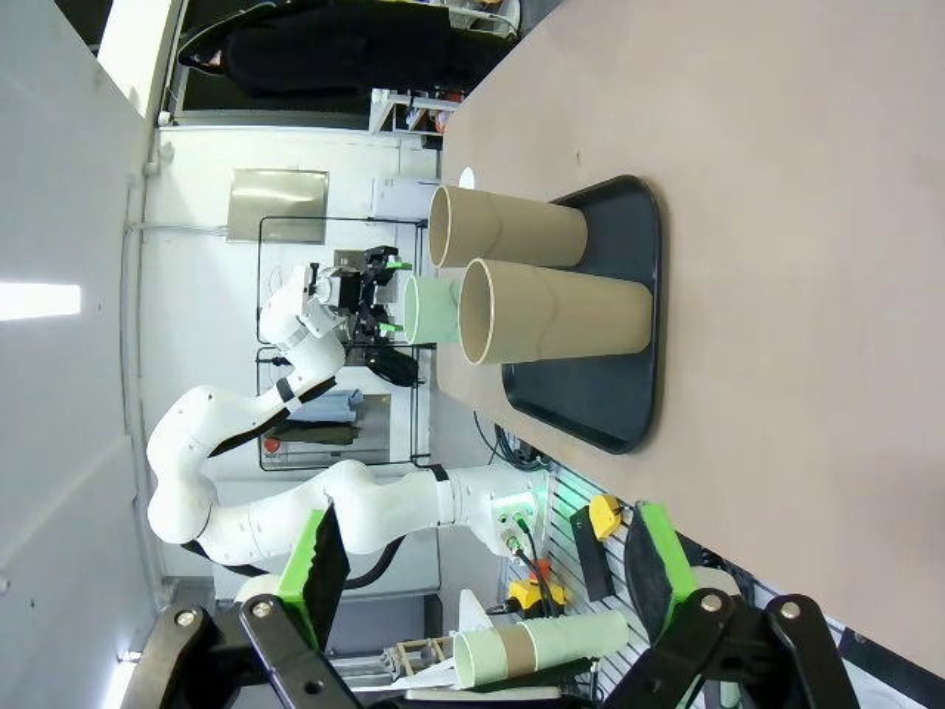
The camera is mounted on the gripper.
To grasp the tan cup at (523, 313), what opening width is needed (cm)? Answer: 7.1
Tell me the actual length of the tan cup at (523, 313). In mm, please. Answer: 169
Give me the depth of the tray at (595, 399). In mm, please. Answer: 549
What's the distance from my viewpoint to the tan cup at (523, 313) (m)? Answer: 0.398
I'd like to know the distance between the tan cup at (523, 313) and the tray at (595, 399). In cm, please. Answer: 19.0
